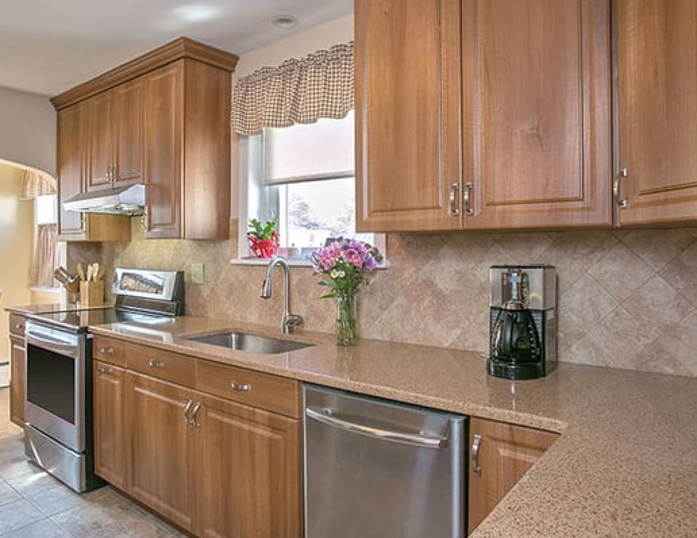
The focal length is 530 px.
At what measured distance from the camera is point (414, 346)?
2.19 metres

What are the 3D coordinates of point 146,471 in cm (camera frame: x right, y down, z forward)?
(-92, 92, 243)

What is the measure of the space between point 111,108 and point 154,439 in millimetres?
2070

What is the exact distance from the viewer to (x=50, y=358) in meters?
2.91

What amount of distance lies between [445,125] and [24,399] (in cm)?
303

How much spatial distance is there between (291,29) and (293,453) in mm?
1992

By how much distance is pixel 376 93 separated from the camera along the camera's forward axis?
1961 mm

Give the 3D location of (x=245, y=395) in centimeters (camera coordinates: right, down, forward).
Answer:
(-38, 46, 194)

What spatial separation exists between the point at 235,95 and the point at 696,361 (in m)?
2.43

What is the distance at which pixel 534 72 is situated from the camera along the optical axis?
1582 mm

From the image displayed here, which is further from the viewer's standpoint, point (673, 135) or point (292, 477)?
point (292, 477)

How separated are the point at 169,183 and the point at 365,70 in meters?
1.39

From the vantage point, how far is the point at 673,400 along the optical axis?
56.3 inches

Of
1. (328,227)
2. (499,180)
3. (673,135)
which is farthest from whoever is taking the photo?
(328,227)

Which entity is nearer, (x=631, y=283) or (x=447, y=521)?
(x=447, y=521)

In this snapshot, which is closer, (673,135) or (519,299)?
(673,135)

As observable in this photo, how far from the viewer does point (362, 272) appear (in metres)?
2.26

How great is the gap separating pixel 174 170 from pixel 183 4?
2.78 feet

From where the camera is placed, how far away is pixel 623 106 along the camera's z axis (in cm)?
140

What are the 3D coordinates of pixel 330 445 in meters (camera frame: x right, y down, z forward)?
(-0.06, 0.56, 1.69)

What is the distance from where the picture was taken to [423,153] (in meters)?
1.83

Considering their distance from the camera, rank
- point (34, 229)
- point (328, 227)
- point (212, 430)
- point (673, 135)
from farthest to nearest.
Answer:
point (34, 229) > point (328, 227) > point (212, 430) > point (673, 135)

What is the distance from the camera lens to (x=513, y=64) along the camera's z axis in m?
1.62
